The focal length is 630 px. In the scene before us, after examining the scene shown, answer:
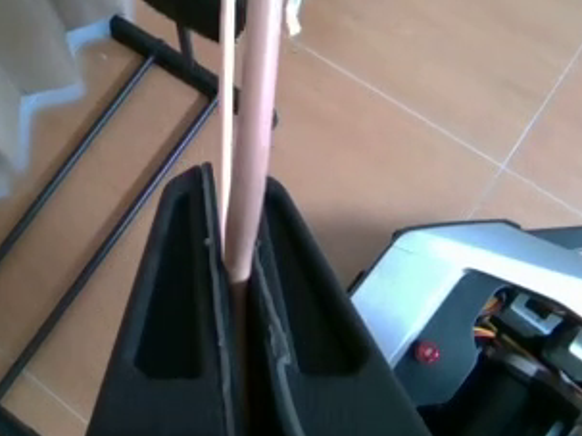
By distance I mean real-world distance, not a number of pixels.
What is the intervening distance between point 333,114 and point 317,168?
118mm

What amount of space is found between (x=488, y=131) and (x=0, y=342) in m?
1.037

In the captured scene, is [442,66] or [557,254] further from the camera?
[442,66]

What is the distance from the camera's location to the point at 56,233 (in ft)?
3.944

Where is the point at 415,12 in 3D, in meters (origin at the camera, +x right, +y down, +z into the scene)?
(0.249, -0.426, 1.364)

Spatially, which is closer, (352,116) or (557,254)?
(557,254)

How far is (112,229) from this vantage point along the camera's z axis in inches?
47.55

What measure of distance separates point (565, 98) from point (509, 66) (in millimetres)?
122

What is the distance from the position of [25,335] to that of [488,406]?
81.0 centimetres

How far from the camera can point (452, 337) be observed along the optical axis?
3.046 feet

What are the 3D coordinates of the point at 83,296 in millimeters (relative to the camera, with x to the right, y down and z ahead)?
(-406, 155, 1180)

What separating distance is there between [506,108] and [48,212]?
93.2 cm

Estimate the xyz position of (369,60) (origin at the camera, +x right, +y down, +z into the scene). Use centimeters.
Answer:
(15.3, -32.2, 132.9)

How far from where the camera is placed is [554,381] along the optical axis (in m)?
0.936

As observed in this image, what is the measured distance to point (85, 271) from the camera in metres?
1.179

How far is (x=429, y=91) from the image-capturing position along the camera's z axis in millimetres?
1322

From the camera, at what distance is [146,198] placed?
1.224 metres

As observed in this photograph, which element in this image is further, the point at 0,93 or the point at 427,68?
the point at 427,68

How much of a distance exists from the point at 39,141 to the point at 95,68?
199mm

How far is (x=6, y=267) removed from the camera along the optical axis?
3.866ft

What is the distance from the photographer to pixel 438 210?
1.259 meters
